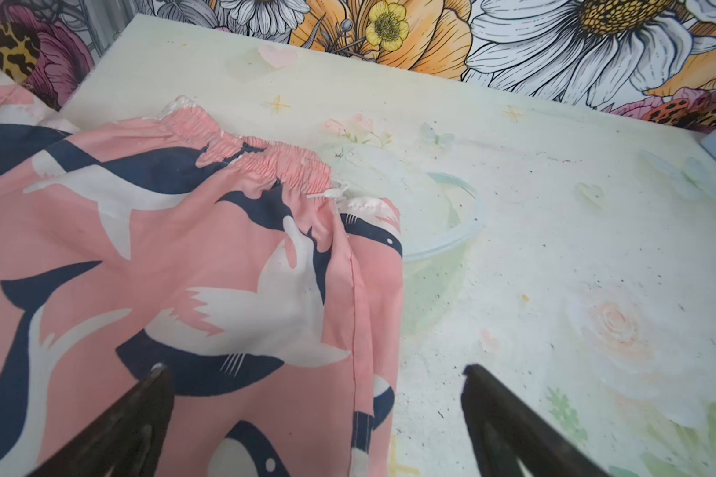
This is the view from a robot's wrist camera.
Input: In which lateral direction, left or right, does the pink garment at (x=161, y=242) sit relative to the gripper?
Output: left
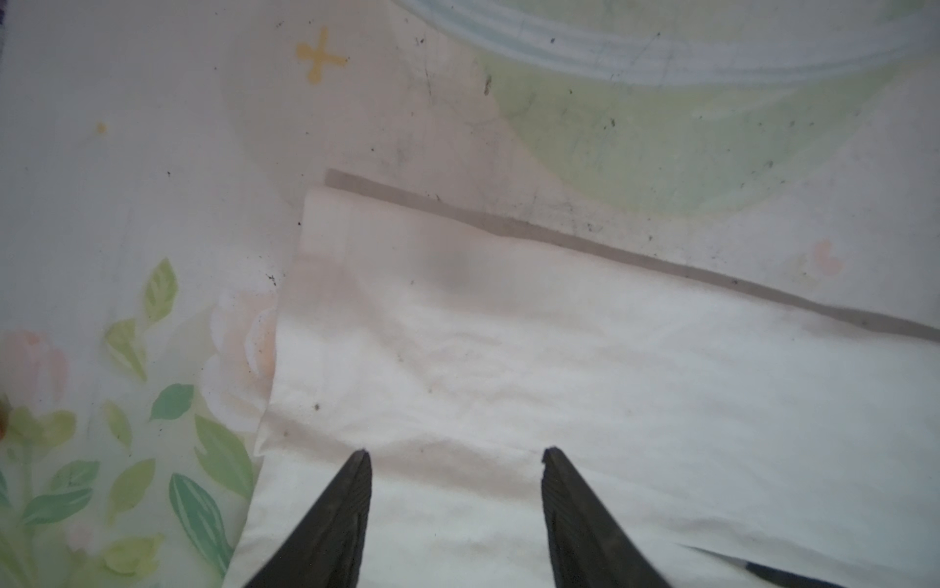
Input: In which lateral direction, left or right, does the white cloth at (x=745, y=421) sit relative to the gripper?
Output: right
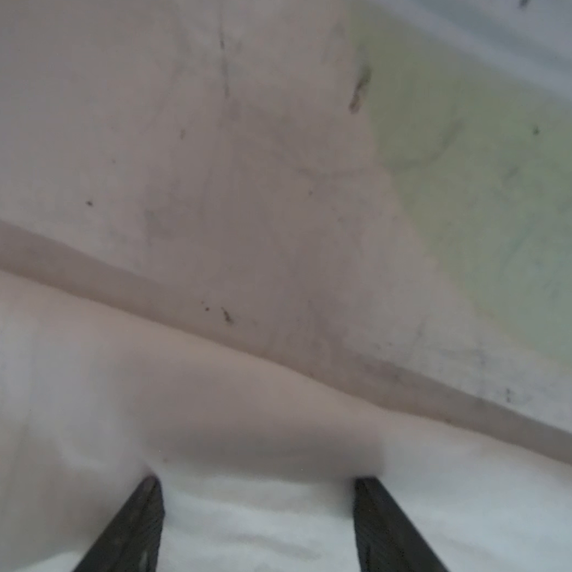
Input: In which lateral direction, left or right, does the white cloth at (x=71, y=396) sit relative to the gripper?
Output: left
